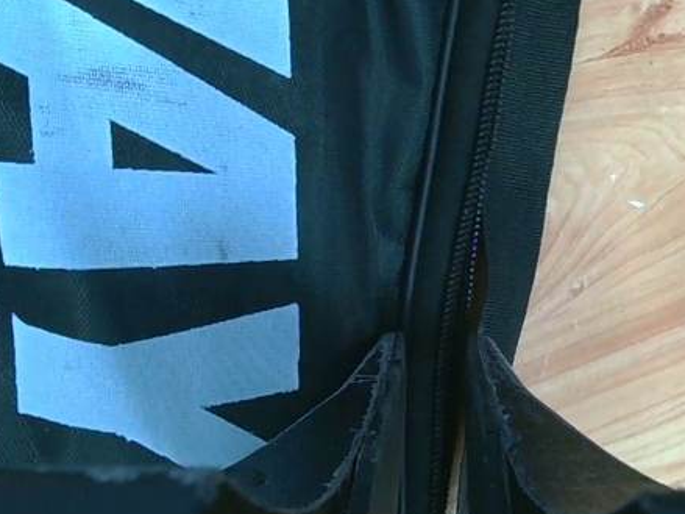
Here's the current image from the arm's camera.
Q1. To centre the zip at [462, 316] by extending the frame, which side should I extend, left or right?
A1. right

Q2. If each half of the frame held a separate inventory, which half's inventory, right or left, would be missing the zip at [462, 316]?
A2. left

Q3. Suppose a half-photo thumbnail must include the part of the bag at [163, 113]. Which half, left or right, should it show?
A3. left

